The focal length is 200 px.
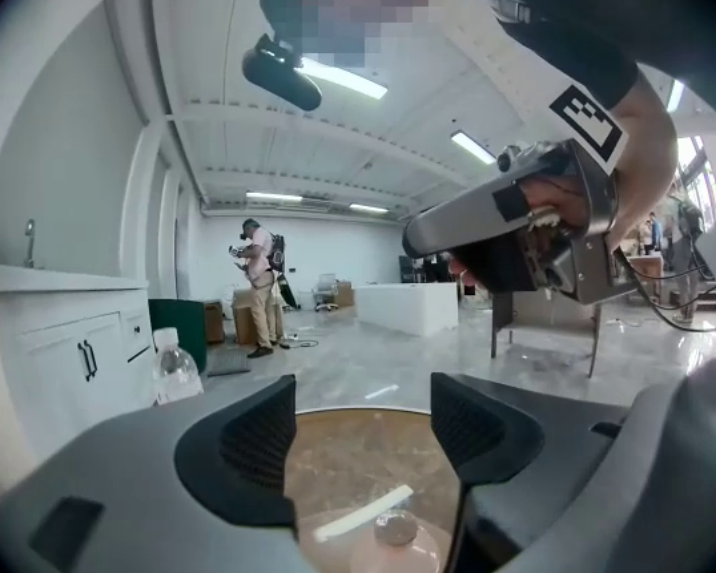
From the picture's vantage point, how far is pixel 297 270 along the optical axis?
523.7cm

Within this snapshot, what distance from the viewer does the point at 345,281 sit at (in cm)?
578.7

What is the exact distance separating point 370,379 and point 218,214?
4.989 meters

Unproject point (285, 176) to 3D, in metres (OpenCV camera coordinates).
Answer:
(-1.556, -2.350, 3.847)

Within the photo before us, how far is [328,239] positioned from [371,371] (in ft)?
14.927

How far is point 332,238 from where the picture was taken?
5582 mm

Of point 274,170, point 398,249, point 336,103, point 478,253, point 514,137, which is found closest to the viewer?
point 478,253

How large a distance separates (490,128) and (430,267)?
3.612 m

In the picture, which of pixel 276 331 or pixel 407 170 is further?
pixel 407 170

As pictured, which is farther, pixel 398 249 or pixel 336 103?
pixel 398 249

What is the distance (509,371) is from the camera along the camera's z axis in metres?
1.237

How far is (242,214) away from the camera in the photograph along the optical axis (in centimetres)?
444.7

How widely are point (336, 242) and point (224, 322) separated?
11.501 ft

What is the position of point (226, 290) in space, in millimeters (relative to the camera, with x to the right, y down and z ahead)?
(-3160, 103, 4393)

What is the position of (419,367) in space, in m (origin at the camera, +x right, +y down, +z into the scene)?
(0.508, 0.674, 1.556)

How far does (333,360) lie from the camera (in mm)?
1838

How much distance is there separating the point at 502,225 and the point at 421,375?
1.548 m

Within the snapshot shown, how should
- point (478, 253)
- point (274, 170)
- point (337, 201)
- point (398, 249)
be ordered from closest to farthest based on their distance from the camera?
point (478, 253) < point (274, 170) < point (337, 201) < point (398, 249)

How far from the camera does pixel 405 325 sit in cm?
262.1

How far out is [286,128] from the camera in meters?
2.214

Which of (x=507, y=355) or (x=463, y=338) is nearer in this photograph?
(x=507, y=355)

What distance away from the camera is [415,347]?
6.602 ft

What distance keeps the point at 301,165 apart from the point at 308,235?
81.12 inches
